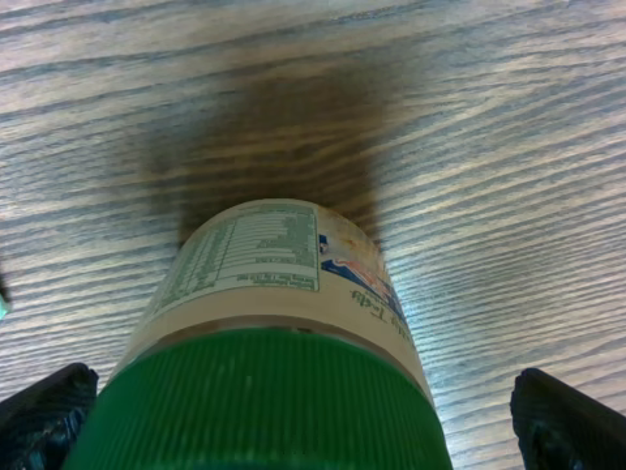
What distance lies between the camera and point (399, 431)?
2.41 inches

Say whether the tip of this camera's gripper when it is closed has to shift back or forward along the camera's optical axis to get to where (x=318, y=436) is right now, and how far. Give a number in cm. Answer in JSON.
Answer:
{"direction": "back", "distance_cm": 4.1}

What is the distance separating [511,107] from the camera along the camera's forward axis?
0.114 metres

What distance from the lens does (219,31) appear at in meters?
0.105

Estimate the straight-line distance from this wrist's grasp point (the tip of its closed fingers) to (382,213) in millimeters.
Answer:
56

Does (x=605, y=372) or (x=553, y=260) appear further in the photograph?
(x=605, y=372)

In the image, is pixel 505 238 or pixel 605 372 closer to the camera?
pixel 505 238

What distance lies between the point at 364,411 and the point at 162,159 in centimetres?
8.9

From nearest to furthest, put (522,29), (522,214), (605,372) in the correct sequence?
(522,29) < (522,214) < (605,372)

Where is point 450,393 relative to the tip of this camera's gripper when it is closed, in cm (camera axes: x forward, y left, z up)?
(6.4, -5.2, -2.5)

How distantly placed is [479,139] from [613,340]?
95 mm

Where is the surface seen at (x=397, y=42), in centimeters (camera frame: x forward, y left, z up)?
(10.7, -2.1, 4.9)

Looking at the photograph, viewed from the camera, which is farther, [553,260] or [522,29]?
[553,260]

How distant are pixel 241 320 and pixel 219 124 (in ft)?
0.209

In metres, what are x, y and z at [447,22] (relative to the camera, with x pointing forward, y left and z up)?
(0.105, -0.034, 0.053)

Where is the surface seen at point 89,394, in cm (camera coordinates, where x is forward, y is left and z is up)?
(8.9, 4.7, -3.4)

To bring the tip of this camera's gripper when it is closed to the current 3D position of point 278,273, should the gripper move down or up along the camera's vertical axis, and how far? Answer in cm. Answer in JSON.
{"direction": "up", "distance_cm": 2.7}

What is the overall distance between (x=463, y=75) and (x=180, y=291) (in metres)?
0.089

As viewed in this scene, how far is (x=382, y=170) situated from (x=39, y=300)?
0.382 ft

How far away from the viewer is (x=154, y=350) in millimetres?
70

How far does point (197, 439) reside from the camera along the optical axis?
0.174 feet

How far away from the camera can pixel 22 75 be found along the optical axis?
107 mm

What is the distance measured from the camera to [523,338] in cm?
14.9

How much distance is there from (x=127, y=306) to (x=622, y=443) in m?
0.131

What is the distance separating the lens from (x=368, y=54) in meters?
0.108

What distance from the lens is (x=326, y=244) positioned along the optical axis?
9.7 centimetres

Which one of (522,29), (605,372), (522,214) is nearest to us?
(522,29)
